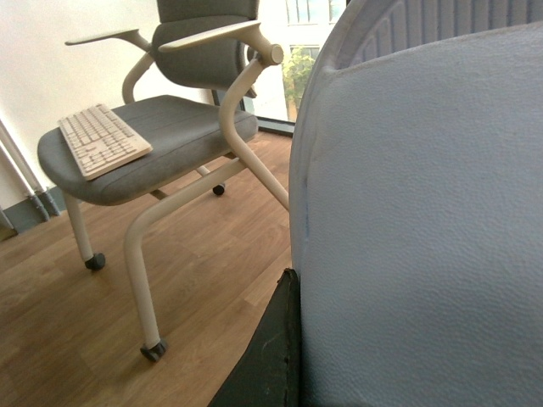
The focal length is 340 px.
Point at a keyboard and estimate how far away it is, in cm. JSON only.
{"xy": [103, 140], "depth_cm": 67.7}
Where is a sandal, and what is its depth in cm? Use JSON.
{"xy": [424, 220], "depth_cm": 6.3}
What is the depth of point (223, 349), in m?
0.732
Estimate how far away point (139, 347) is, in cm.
75.8
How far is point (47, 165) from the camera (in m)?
0.678
